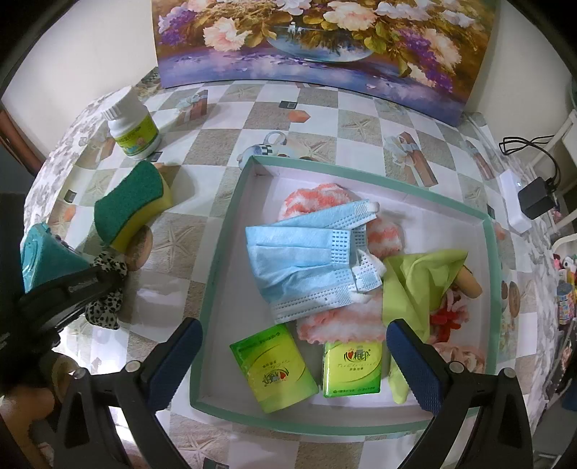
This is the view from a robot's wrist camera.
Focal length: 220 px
1. To avoid crossing, the arm entering from the image's left edge should take which object, the blue face mask or the light green glove?
[1] the light green glove
[2] the blue face mask
[2]
2. Viewing this photo upside down, on which side of the light green glove does the green sponge appear: left or right?
[1] left
[2] right
[2]
3. Nudge the blue face mask a little rightward in the picture: are the green sponge and the blue face mask then further apart or closer together?
[1] further apart
[2] closer together
[1]
